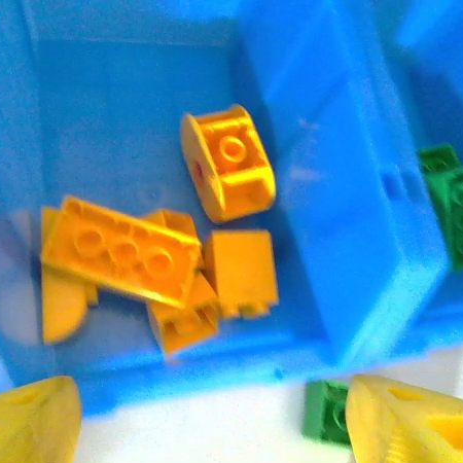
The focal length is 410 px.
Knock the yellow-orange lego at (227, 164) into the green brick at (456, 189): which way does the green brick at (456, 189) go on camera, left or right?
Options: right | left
right
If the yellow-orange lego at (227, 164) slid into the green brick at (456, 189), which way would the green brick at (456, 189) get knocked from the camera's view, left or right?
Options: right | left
right
